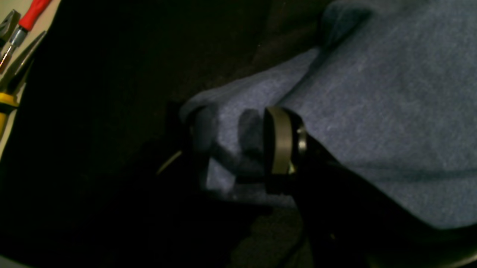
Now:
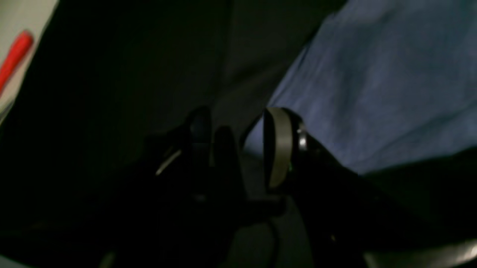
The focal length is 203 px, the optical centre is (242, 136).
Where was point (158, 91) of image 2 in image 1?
[195, 35]
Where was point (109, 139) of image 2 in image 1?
[142, 83]
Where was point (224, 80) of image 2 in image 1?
[269, 26]
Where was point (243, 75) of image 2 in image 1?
[293, 20]
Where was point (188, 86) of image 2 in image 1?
[228, 30]
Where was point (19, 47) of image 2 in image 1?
out of view
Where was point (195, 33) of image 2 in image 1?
out of view
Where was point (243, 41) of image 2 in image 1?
out of view
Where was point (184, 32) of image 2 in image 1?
out of view
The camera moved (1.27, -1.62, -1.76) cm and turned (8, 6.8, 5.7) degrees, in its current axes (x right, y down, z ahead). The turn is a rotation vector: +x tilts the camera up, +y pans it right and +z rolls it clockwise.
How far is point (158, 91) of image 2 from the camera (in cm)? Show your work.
In image 1: (195, 35)
Lens distortion: small
Without the rotation = (195, 35) rotated by (-8, -6.8, -5.7) degrees = (164, 71)
Disparity in y = 71 − 91 = -20 px
Pixels from centre = 71 − 136 = -65 px
Depth = (focal length × move down − pixels from centre × move ahead) / disparity = (203 × (-1.62) − (-65) × (-1.76)) / (-20) = (-328.86 − 114.4) / (-20) = -443.26 / (-20) = 22.2 cm
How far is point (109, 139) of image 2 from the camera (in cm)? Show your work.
In image 1: (142, 83)
Lens distortion: small
Without the rotation = (142, 83) rotated by (-8, -6.8, -5.7) degrees = (109, 122)
Disparity in y = 122 − 139 = -17 px
Pixels from centre = 122 − 136 = -14 px
Depth = (focal length × move down − pixels from centre × move ahead) / disparity = (203 × (-1.62) − (-14) × (-1.76)) / (-17) = (-328.86 − 24.64) / (-17) = -353.5 / (-17) = 20.8 cm
